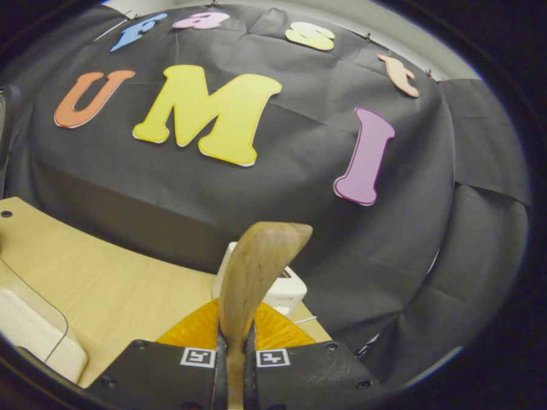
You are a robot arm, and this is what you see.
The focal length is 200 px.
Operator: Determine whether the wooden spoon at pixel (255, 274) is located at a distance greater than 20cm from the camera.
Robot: No
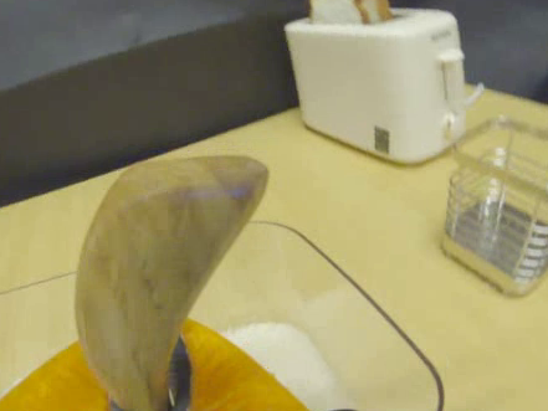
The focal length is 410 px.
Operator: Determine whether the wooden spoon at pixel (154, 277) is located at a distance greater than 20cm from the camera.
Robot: No
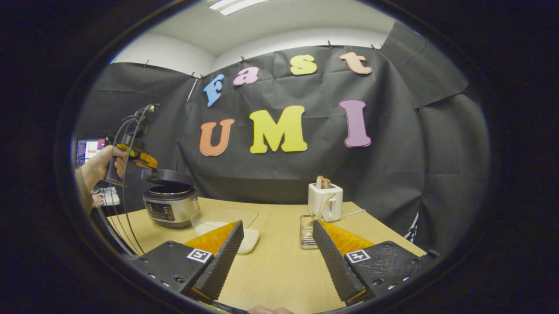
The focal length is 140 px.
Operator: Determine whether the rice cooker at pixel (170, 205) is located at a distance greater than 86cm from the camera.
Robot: No
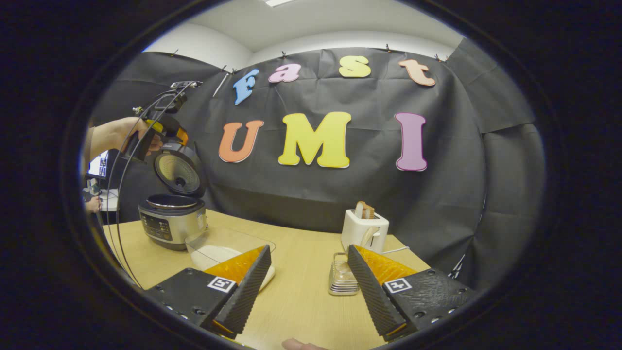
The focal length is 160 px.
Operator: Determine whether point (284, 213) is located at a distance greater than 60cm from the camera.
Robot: Yes
